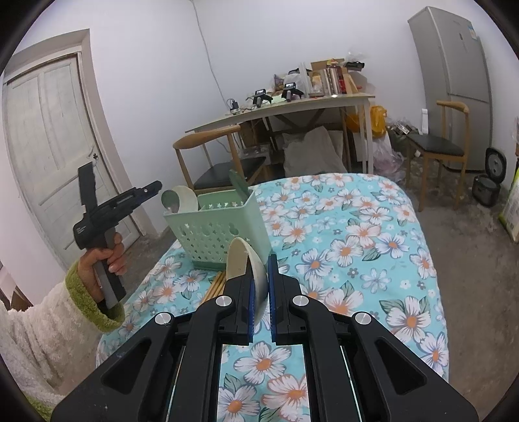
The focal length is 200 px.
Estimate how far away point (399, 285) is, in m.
0.23
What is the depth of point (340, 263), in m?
0.31
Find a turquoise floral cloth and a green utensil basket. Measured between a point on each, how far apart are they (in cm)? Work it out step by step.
Turquoise floral cloth: pixel (346, 235), depth ≈ 34.8 cm
Green utensil basket: pixel (206, 232), depth ≈ 33.7 cm
Offset in the image plane ≈ 25.4 cm
Depth offset = 34.8 - 33.7 = 1.1 cm
Distance = √(offset in the image plane² + depth offset²) = √(25.4² + 1.1²) = 25.4 cm
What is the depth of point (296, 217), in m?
0.45
